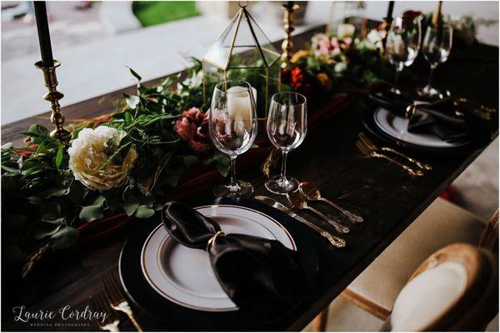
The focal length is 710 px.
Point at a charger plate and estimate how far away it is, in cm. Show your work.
Location: (205, 318)
Opposite edges: (128, 298), (323, 240)
Size in pixels = √((323 - 128)² + (298 - 240)²) = 203 px
Real size ≈ 30.6 cm
Distance = focal length · real size / size in pixels = 710 · 30.6 / 203 = 107.0 cm
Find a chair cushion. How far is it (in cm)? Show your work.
Location: (413, 253)
Opposite edges: (357, 300), (465, 210)
Size in pixels = √((465 - 357)² + (300 - 210)²) = 141 px
Real size ≈ 33.1 cm
Distance = focal length · real size / size in pixels = 710 · 33.1 / 141 = 166.7 cm
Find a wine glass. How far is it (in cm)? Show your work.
Location: (233, 130)
Opposite edges: (232, 80), (233, 197)
Size in pixels = √((233 - 232)² + (197 - 80)²) = 117 px
Real size ≈ 20.8 cm
Distance = focal length · real size / size in pixels = 710 · 20.8 / 117 = 126.2 cm
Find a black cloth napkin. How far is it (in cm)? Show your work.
Location: (242, 263)
Opposite edges: (163, 208), (298, 301)
Size in pixels = √((298 - 163)² + (301 - 208)²) = 164 px
Real size ≈ 24.7 cm
Distance = focal length · real size / size in pixels = 710 · 24.7 / 164 = 106.9 cm
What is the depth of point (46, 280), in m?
1.133
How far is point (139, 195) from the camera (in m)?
1.267
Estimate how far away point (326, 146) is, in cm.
154.9
